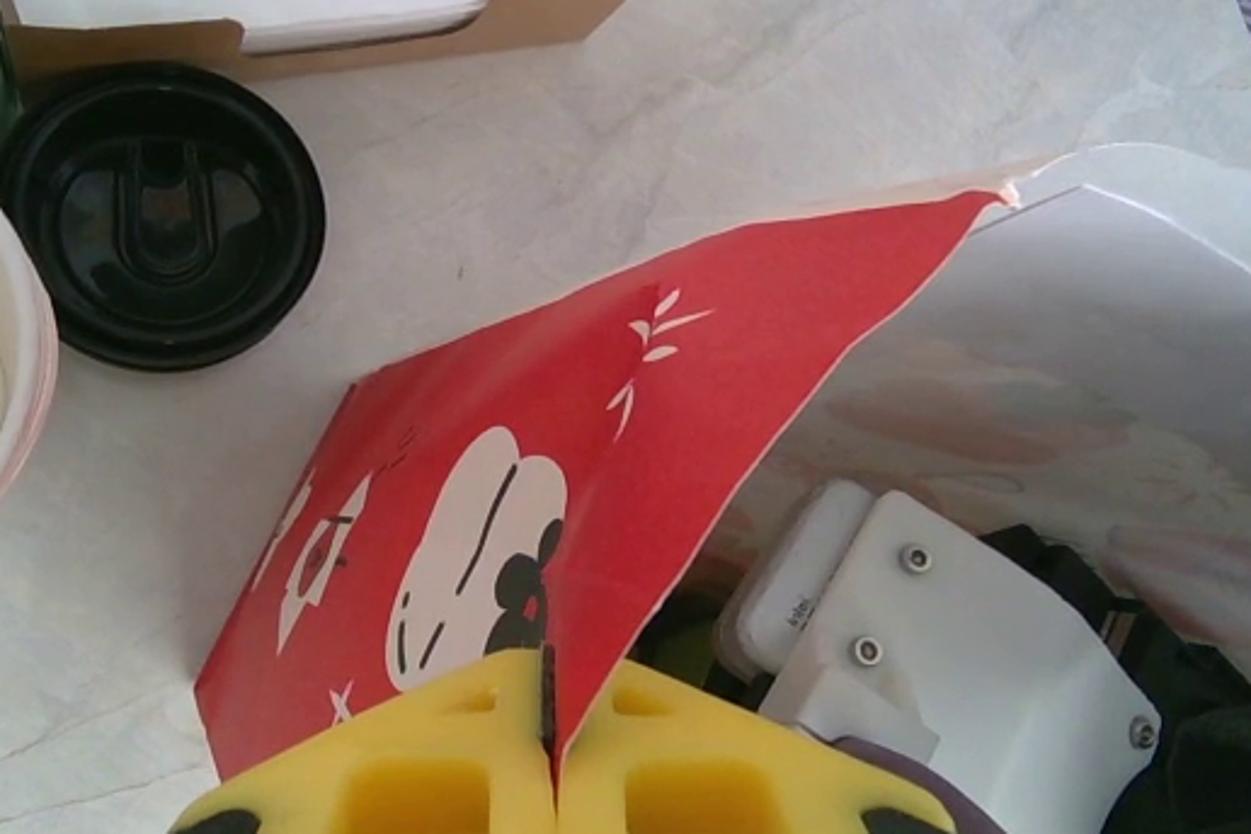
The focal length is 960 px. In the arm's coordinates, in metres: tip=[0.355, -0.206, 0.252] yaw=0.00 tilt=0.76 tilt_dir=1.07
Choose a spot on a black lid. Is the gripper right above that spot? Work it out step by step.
Black lid: pixel (158, 187)
Spot straight below the gripper: (256, 591)
Gap right in the image ≈ -0.036 m
Gap up in the image ≈ 0.120 m
Image right, in the arm's axes = (cos(yaw), sin(yaw)) = (cos(0.00), sin(0.00)) = (1.000, 0.000)
Image up, in the arm's axes = (-sin(yaw), cos(yaw)) = (0.000, 1.000)
Move = gap right · image right + gap up · image up = -0.036 · (1.000, 0.000) + 0.120 · (0.000, 1.000) = (-0.036, 0.120) m
Goal = tip + move = (0.355, -0.206) + (-0.036, 0.120) = (0.319, -0.086) m
Length of the move = √((-0.036)² + 0.120²) = 0.125 m
Lined up (within 0.02 m)? 0.125 ≥ 0.02, so no
